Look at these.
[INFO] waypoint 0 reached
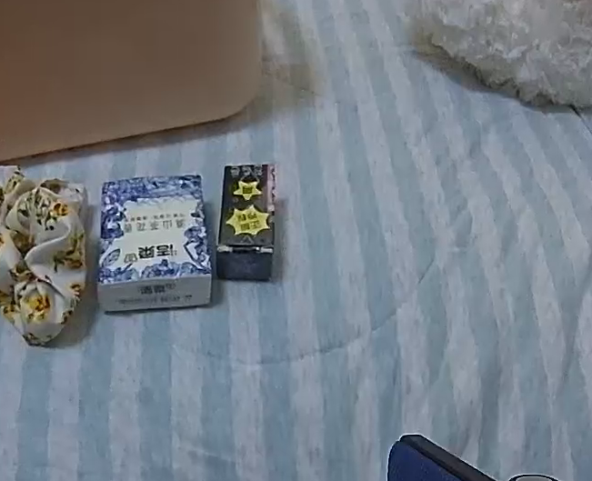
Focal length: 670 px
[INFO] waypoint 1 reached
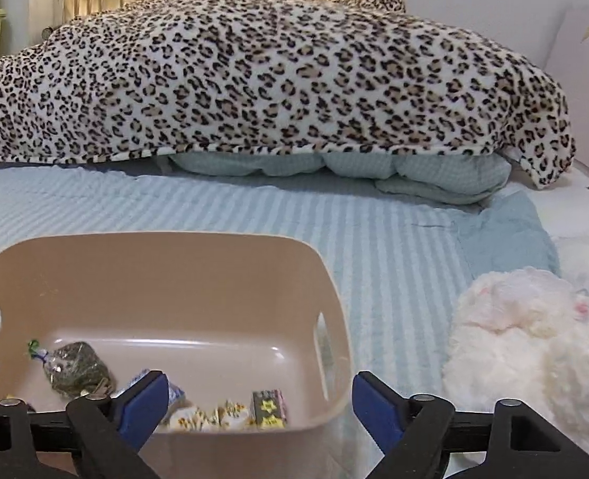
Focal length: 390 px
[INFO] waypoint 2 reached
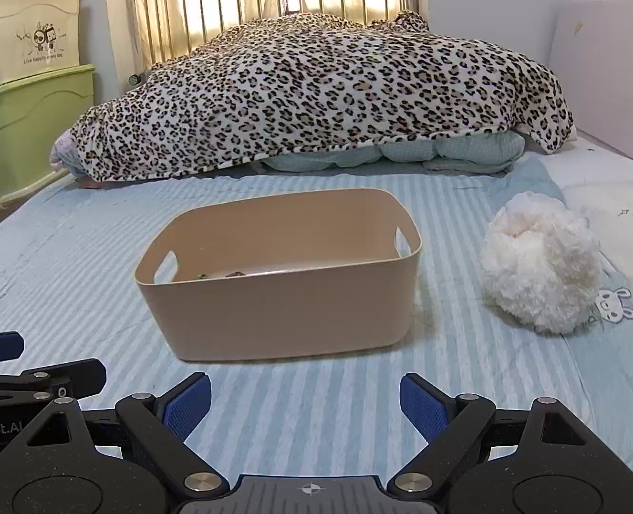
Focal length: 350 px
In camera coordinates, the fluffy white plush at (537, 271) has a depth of 34.8 cm.
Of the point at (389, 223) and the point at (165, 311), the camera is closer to the point at (165, 311).
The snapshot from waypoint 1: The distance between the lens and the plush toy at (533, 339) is 27.3 cm.
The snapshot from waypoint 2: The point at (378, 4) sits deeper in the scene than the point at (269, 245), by 112.8 cm.
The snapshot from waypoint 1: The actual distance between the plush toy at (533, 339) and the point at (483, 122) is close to 47.0 cm.
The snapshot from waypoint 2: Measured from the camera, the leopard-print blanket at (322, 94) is 76.8 cm away.
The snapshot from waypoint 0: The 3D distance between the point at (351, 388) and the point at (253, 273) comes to 6.5 cm.
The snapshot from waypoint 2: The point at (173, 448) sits 6.3 cm from the camera.
